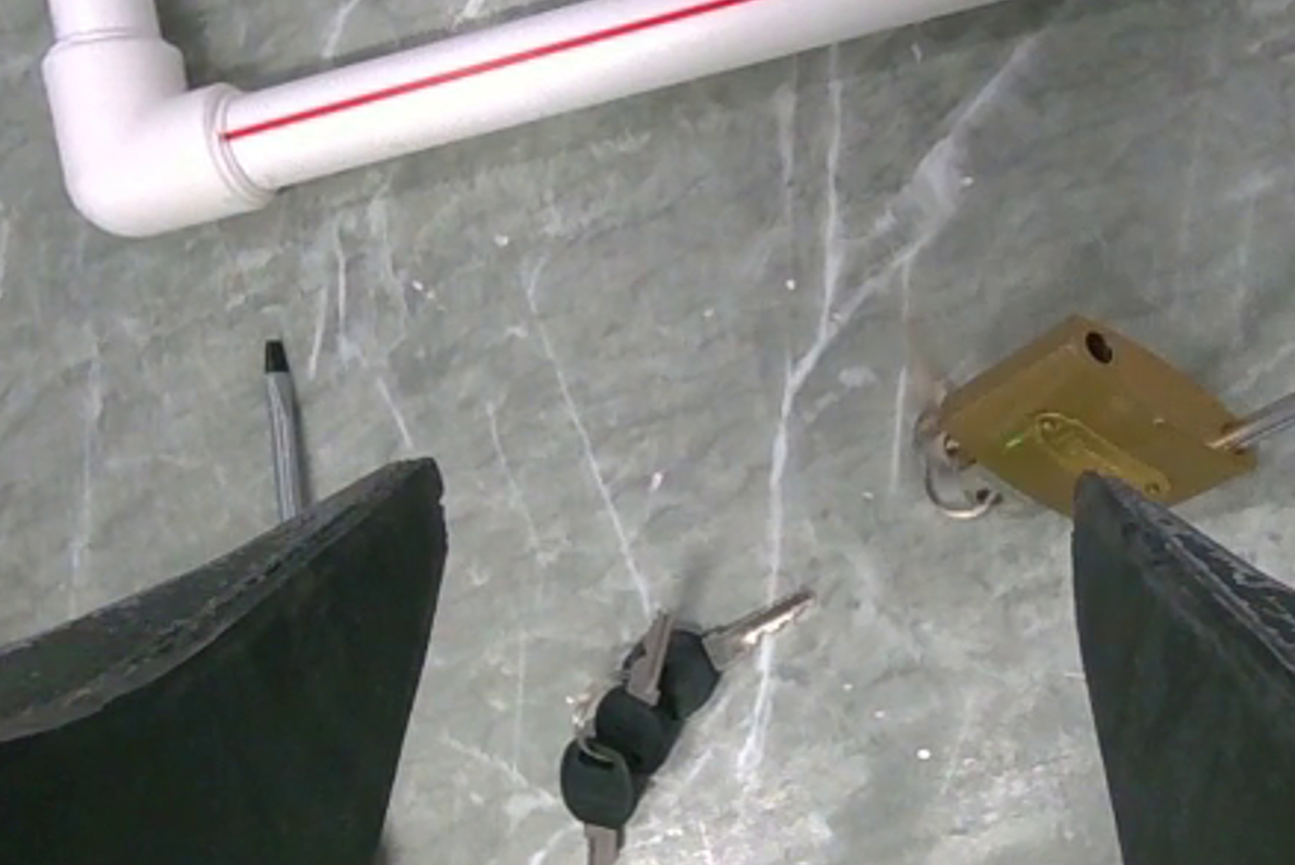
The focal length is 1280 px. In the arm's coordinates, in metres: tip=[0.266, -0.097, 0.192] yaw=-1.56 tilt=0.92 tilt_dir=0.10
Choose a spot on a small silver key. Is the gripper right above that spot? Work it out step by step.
Small silver key: pixel (730, 639)
Where the gripper would land: (860, 436)
Gap right in the picture ≈ -0.034 m
Gap up in the picture ≈ -0.054 m
Picture right, in the arm's axes = (cos(yaw), sin(yaw)) = (cos(-1.56), sin(-1.56)) = (0.011, -1.000)
Picture up, in the arm's axes = (-sin(yaw), cos(yaw)) = (1.000, 0.011)
Move = gap right × picture right + gap up × picture up = -0.034 × (0.011, -1.000) + (-0.054) × (1.000, 0.011) = (-0.054, 0.033) m
Goal = tip + move = (0.266, -0.097) + (-0.054, 0.033) = (0.212, -0.064) m
Length of the move = √((-0.054)² + 0.033²) = 0.063 m
Lined up (within 0.02 m)? 0.063 ≥ 0.02, so no
